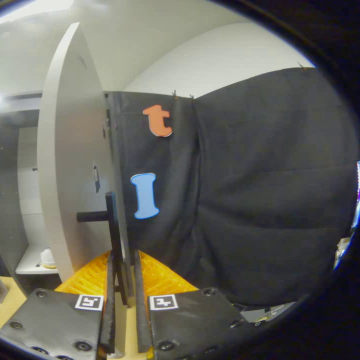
A straight line from the shelf located at (29, 265) to the cabinet located at (4, 200) would be 0.250 meters long.
Judging by eye, the shelf located at (29, 265) is 0.262 meters from the camera.
distance from point (20, 232) to point (160, 139) is roughly 0.943 meters
The real-world distance between point (188, 138) and point (251, 124) is approximately 0.456 meters.
Of the two, point (188, 138) and the cabinet located at (4, 200), the one nearest the camera is the cabinet located at (4, 200).
The estimated depth of point (160, 139) from the camera is 1.002 meters.
Point (20, 232) appears at a camera distance of 0.350 meters.
The distance from the camera to point (77, 282) comes out to 0.067 meters.
